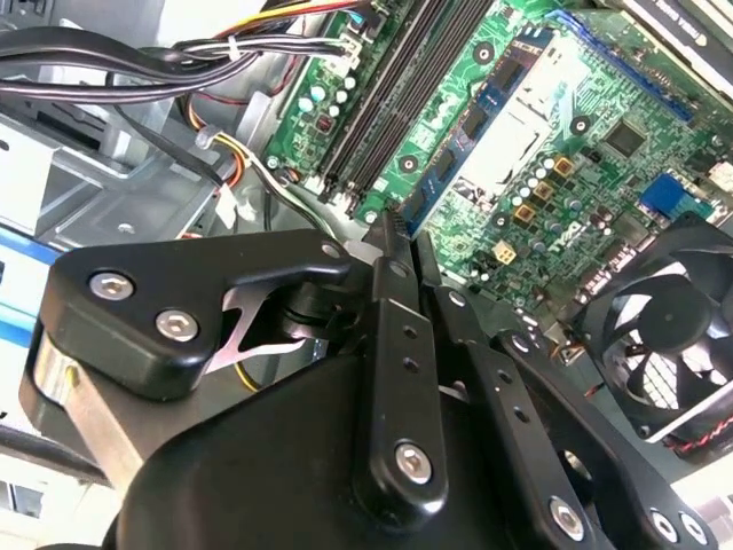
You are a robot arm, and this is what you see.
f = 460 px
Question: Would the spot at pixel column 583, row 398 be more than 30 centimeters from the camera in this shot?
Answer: Nope.

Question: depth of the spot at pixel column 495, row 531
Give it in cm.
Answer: 6.9 centimeters.

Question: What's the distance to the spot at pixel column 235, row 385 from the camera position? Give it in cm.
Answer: 27.8 centimeters.

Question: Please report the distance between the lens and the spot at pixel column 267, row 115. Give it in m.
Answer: 0.277 meters.

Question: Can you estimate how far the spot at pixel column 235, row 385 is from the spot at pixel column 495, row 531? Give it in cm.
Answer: 23.3 centimeters.

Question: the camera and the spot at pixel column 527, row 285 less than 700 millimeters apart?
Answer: Yep.

